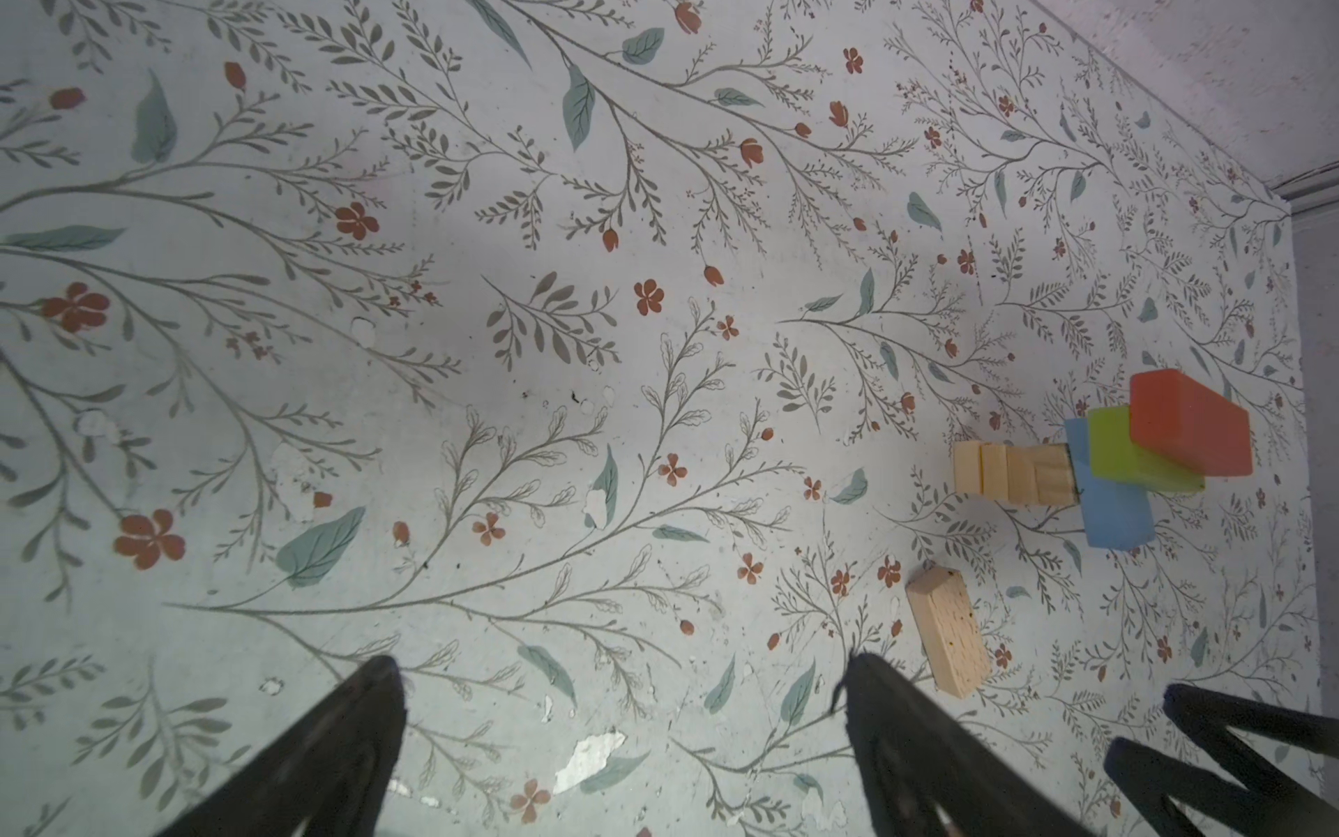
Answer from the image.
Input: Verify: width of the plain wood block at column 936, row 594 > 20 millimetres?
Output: Yep
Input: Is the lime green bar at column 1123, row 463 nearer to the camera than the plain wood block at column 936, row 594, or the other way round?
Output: That's the lime green bar.
